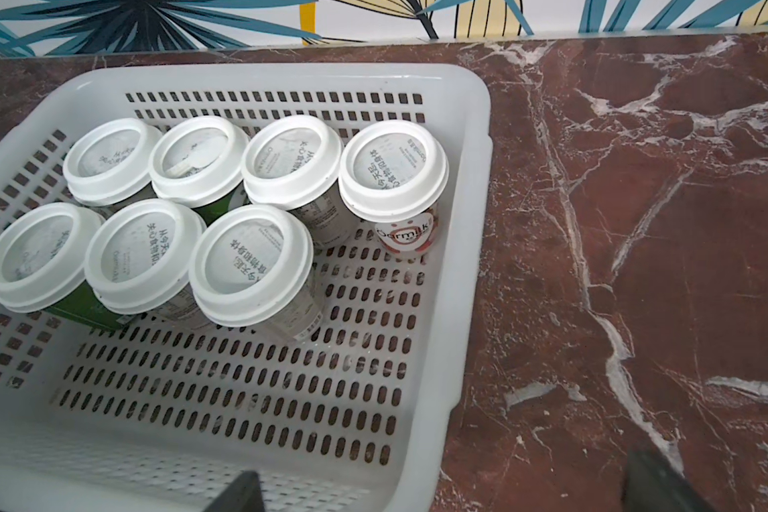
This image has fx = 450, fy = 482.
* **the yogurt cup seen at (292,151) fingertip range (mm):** 262
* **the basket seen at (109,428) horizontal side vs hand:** left
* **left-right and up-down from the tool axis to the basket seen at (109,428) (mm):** 225 to the left and 165 down
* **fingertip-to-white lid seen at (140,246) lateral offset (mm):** 198 to the left
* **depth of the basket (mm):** 301
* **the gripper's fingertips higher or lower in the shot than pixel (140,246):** lower
